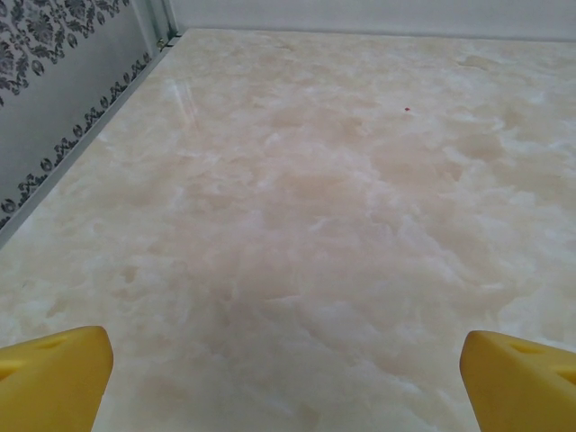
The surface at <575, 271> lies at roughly 22.2cm from the camera.
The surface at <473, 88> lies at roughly 35.3cm from the camera.
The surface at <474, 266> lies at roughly 22.8cm from the camera.
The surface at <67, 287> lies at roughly 23.8cm from the camera.
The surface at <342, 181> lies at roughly 28.4cm from the camera.
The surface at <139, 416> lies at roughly 18.6cm from the camera.
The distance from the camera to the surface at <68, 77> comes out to 39.0cm.
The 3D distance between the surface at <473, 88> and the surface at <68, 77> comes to 43.3cm.
